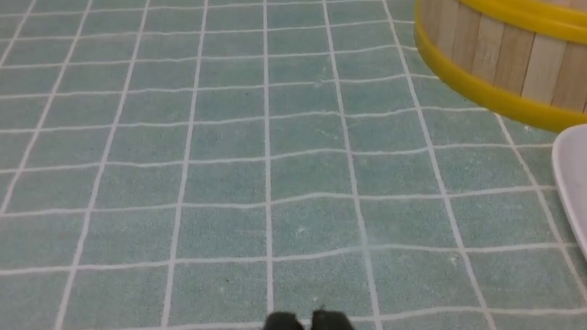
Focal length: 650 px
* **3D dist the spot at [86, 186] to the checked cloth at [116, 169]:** 20 mm
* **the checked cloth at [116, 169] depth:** 374 mm
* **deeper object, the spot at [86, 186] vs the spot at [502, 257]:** the spot at [86, 186]
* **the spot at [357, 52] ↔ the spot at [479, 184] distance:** 158 mm
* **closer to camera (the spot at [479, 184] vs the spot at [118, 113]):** the spot at [479, 184]
